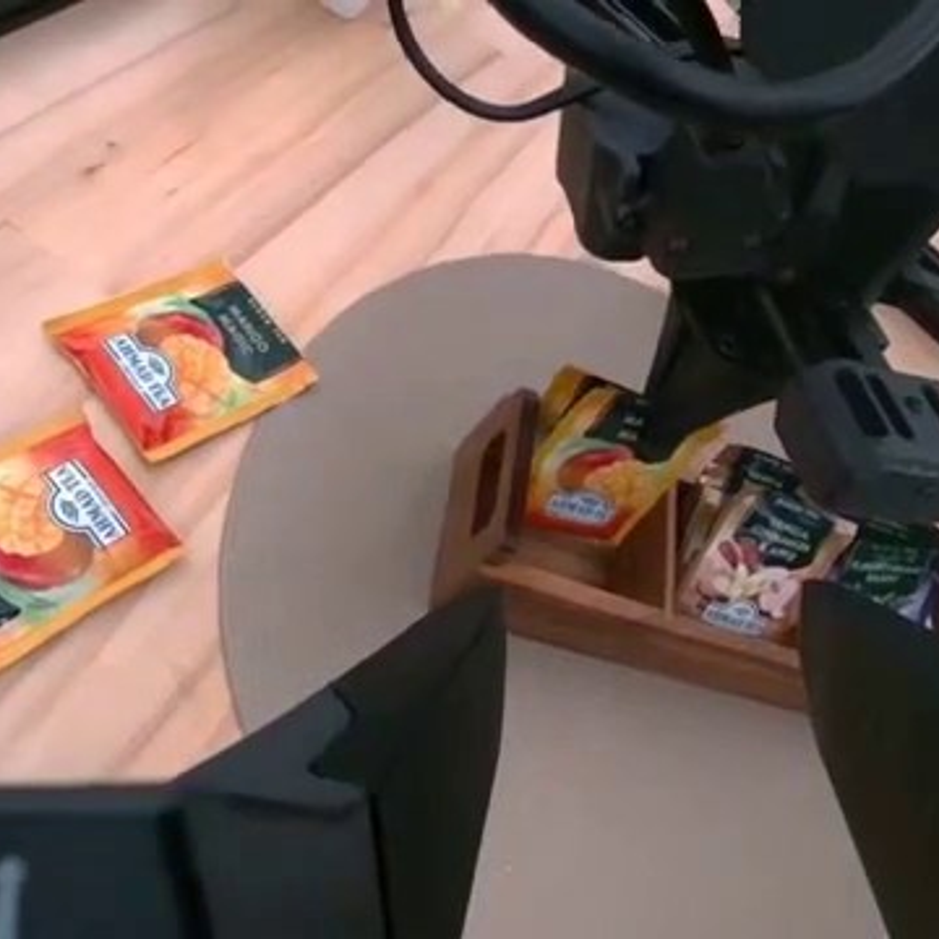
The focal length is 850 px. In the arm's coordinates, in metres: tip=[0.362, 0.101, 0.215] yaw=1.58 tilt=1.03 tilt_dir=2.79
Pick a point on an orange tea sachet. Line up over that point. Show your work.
Orange tea sachet: pixel (183, 353)
Where the gripper would land: (270, 866)
Gap right in the picture ≈ -0.070 m
Gap up in the picture ≈ 0.173 m
Picture right, in the arm's axes = (cos(yaw), sin(yaw)) = (cos(1.58), sin(1.58)) = (-0.009, 1.000)
Picture up, in the arm's axes = (-sin(yaw), cos(yaw)) = (-1.000, -0.009)
Move = gap right * picture right + gap up * picture up = -0.070 * (-0.009, 1.000) + 0.173 * (-1.000, -0.009) = (-0.172, -0.072) m
Target = tip + move = (0.362, 0.101) + (-0.172, -0.072) = (0.190, 0.029) m
Length of the move = sqrt((-0.172)^2 + (-0.072)^2) = 0.186 m
Lined up before the move (within 0.02 m)? 0.186 >= 0.02, so no
